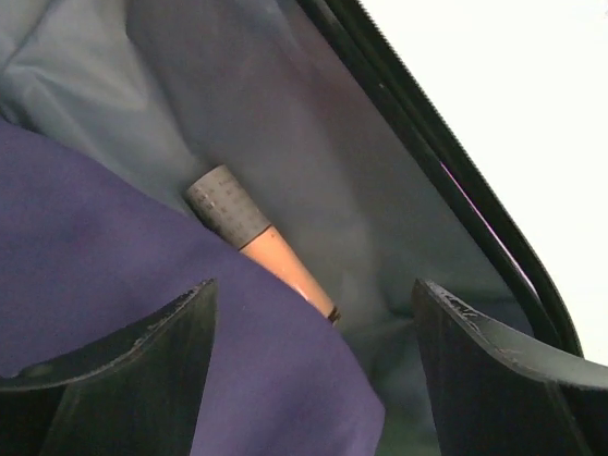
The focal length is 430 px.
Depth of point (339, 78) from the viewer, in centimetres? 18.2
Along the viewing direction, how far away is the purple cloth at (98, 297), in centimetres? 19.1
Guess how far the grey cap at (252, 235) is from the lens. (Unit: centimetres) 24.6
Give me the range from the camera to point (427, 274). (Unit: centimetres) 22.4
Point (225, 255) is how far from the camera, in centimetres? 22.0
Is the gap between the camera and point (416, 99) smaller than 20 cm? Yes
